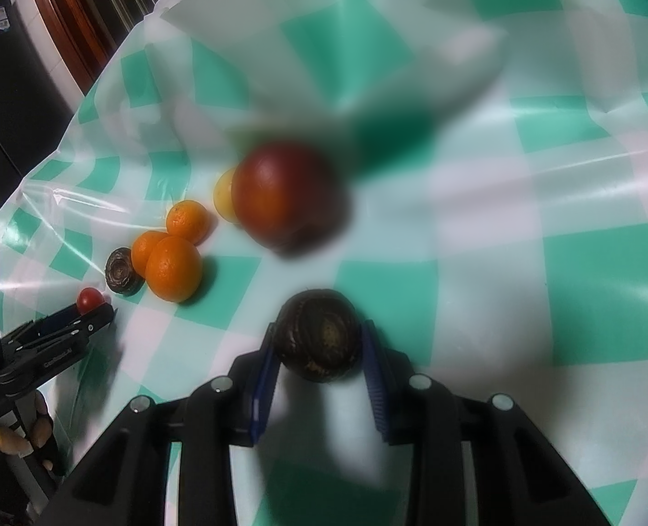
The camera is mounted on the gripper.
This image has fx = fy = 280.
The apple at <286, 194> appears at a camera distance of 13.8 cm.
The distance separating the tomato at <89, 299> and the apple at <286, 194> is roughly 21.4 cm.
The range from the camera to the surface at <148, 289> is 20.9 cm.
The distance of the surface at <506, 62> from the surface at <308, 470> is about 23.7 cm.
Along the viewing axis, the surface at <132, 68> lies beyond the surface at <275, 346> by 5.8 cm.
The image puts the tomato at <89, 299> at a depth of 18.9 cm.
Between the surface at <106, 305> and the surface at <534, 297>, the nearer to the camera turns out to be the surface at <534, 297>.
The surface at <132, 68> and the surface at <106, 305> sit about 21.4 cm from each other.
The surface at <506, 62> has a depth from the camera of 10.7 cm.
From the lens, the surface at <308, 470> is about 9.4 cm away.
